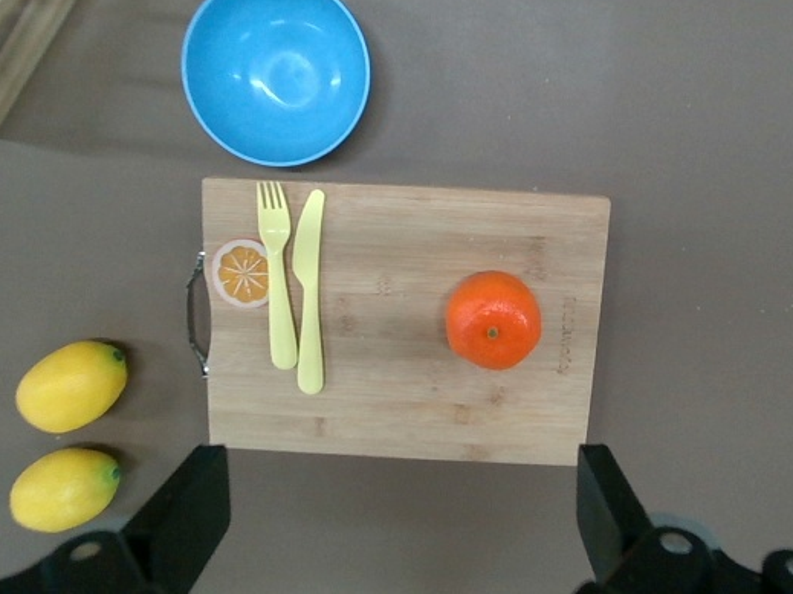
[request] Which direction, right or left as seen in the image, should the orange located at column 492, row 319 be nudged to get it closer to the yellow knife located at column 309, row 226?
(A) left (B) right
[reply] (A) left
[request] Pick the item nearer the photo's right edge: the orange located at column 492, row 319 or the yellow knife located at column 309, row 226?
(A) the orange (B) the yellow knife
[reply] (A) the orange
